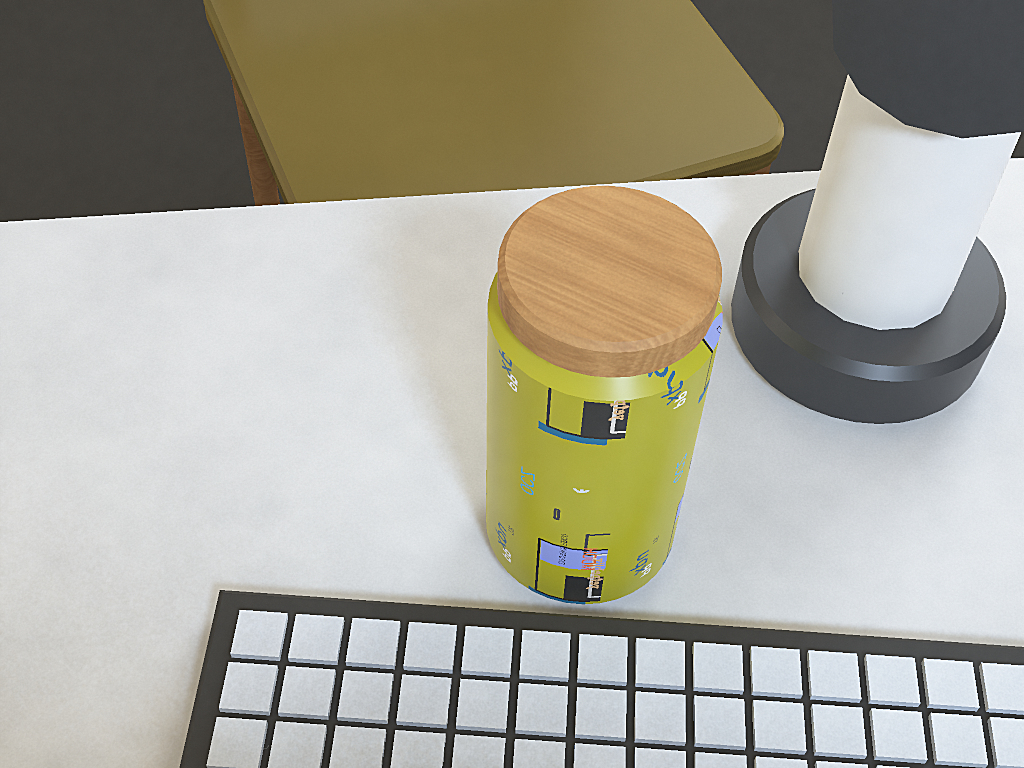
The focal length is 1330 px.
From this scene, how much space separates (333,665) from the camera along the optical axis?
1.436 feet

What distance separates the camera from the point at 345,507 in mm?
491

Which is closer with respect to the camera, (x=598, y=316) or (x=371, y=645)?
(x=598, y=316)

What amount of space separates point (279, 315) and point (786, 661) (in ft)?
0.81

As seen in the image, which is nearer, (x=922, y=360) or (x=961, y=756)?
(x=961, y=756)

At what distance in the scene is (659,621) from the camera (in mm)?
452

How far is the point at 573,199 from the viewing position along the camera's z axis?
38.7 centimetres

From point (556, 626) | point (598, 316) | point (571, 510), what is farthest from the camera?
point (556, 626)

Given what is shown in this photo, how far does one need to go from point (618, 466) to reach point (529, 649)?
82 millimetres

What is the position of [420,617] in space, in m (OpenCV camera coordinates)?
(-0.031, 0.079, 0.449)

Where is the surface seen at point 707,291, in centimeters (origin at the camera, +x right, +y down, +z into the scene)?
(5.4, -2.5, 36.6)

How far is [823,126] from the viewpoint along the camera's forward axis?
6.096ft

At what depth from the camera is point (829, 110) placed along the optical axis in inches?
73.96

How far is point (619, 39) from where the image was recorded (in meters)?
1.24

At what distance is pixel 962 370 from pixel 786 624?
0.12 metres

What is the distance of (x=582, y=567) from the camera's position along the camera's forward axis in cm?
44.2

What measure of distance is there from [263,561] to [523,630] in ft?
0.33

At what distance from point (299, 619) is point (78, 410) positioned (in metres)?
0.14

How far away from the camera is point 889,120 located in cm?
43.2

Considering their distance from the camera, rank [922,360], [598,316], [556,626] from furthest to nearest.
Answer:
[922,360]
[556,626]
[598,316]

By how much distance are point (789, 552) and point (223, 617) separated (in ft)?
0.66

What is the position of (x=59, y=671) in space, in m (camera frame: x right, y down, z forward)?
(-0.153, 0.097, 0.450)
